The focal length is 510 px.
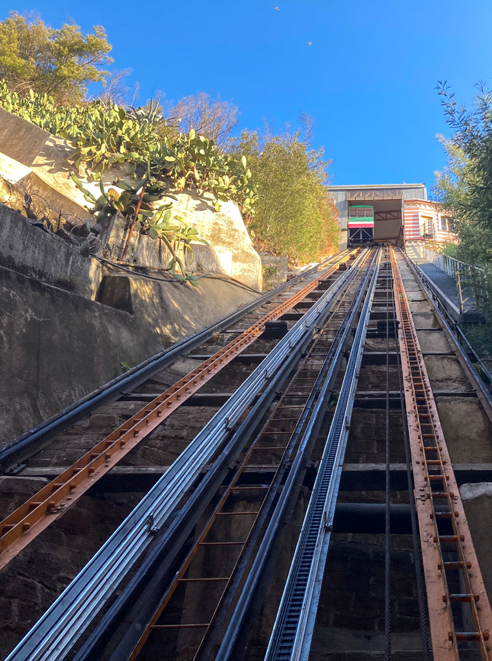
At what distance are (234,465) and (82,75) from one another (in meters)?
21.8

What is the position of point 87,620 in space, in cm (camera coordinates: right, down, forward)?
(-77, 140, 246)

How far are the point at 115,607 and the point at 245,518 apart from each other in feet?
4.62

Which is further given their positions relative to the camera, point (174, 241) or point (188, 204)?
point (188, 204)

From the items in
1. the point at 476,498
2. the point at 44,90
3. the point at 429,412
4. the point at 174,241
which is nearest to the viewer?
the point at 476,498

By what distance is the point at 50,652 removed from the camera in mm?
2225

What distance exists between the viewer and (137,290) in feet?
27.7

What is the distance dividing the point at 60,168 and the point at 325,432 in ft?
31.9

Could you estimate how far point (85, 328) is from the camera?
6.77 m

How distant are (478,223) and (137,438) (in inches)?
243

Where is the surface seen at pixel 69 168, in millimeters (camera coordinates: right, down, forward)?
(-4281, -3921, 12281)

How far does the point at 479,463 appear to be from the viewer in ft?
15.8

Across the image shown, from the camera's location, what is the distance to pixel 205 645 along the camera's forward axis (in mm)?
2508

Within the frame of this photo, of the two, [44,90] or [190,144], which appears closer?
[190,144]

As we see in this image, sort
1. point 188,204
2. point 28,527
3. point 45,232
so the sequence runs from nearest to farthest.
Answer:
1. point 28,527
2. point 45,232
3. point 188,204

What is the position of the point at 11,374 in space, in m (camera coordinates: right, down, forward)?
(-2.45, 0.46, 5.31)

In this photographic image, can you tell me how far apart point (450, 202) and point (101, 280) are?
46.6 feet

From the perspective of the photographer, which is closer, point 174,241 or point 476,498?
point 476,498

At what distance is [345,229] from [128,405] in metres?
31.9

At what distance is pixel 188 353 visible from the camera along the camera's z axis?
7.91 meters

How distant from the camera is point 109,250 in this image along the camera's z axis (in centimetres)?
945

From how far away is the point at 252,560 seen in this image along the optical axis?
3.21m

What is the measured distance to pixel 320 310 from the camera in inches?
417
